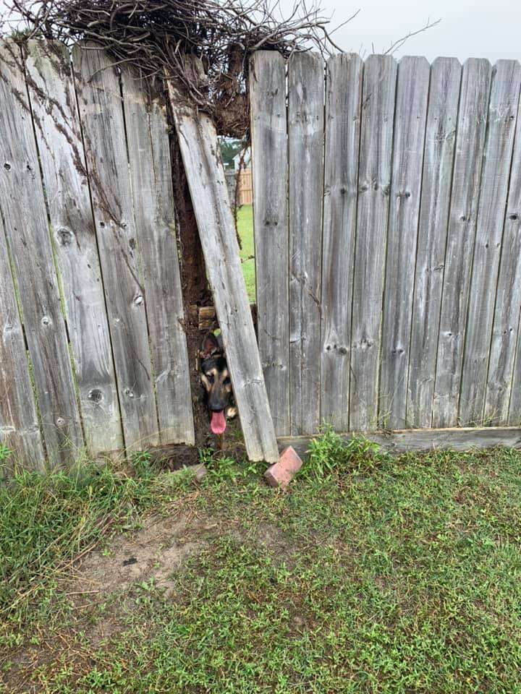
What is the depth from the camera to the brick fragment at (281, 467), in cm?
308.8
